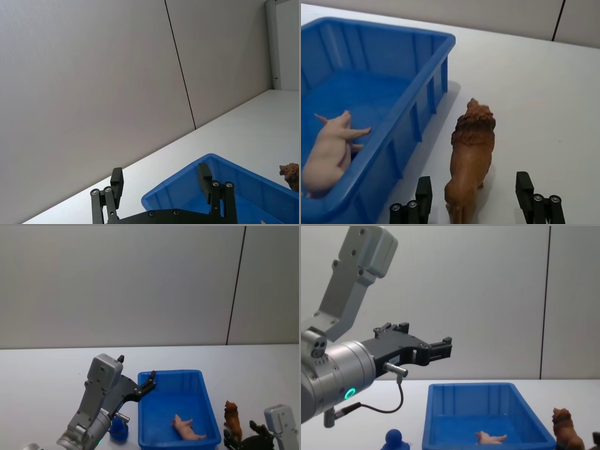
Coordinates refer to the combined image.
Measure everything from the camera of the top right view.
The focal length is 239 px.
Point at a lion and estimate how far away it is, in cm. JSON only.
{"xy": [470, 151], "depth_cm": 17.0}
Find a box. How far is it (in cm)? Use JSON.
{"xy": [420, 106], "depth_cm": 22.6}
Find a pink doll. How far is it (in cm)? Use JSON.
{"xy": [325, 157], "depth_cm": 18.3}
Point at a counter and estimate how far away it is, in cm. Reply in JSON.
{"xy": [577, 108], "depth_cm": 31.2}
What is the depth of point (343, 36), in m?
0.307
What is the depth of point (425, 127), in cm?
26.1
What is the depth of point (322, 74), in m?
0.306
